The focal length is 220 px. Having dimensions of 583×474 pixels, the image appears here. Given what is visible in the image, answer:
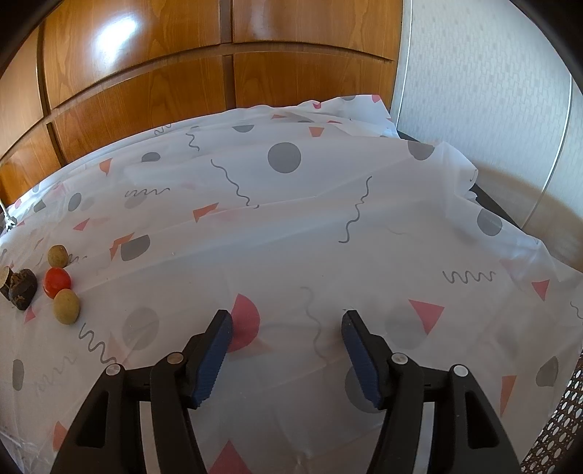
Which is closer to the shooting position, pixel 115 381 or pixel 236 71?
pixel 115 381

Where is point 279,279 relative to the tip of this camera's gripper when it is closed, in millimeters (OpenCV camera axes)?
(-6, -20, 12)

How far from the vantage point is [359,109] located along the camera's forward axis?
1.018 feet

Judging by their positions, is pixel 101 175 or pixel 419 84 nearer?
pixel 101 175

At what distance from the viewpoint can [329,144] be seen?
18.6 cm

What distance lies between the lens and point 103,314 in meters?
0.116

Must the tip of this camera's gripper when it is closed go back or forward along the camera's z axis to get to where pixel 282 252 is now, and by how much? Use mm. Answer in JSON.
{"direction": "forward", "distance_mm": 26}

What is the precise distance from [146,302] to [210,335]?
6.9cm

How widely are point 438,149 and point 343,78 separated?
12.87 inches

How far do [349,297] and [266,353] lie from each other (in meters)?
0.061

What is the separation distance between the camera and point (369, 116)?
0.316 metres

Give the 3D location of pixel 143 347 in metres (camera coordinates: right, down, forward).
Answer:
(-0.085, 0.056, 0.105)

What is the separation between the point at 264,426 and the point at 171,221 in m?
0.174

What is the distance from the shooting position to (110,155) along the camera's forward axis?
0.270 m

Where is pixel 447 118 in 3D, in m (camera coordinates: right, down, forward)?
(0.334, -0.282, 0.311)

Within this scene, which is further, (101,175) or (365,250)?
(101,175)

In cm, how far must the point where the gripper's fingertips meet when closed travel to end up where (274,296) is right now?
1.4

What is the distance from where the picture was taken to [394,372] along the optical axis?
2.60 inches

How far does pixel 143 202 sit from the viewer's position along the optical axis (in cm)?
20.4

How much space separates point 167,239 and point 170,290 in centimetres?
5.2

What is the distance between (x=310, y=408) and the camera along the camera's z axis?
0.292 ft

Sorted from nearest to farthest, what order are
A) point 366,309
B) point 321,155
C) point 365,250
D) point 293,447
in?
point 293,447, point 366,309, point 365,250, point 321,155

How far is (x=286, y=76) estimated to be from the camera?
33.0 centimetres

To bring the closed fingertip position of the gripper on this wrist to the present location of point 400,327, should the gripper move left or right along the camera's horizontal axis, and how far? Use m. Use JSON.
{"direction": "right", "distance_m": 0.068}

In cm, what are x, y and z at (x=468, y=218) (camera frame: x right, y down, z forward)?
(18.4, -3.6, 17.0)

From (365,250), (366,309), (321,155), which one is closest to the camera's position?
(366,309)
